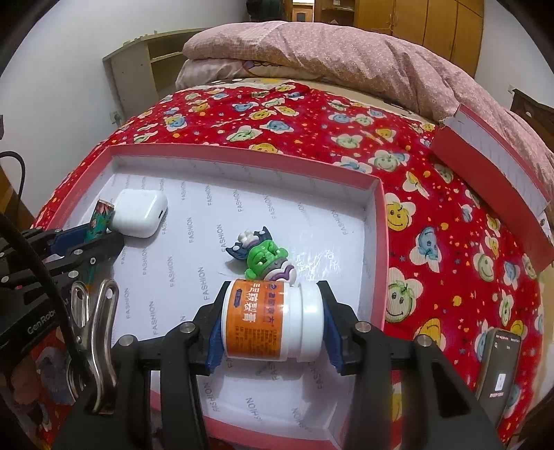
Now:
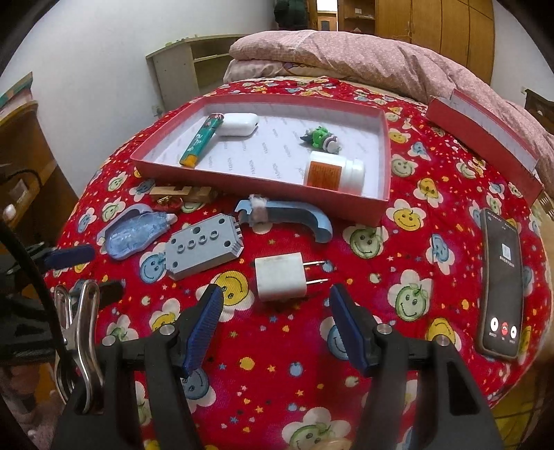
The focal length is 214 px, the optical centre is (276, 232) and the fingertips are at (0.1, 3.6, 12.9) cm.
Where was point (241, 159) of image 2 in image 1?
[140, 295]
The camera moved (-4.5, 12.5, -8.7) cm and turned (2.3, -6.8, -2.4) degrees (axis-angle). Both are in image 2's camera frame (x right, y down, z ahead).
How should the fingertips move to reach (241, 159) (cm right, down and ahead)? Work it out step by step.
In image 1: (140, 295)
Lens distortion: too large to triangulate
Estimated depth ≈ 22.0 cm
Right of the camera ≈ -3.8 cm
Down from the camera ≈ -8.0 cm
Offset = (right, down, depth) − fingertips = (-3.8, -8.0, 22.0) − (0.1, 3.6, 12.9) = (-3.9, -11.6, 9.1) cm
Between the fingers? no
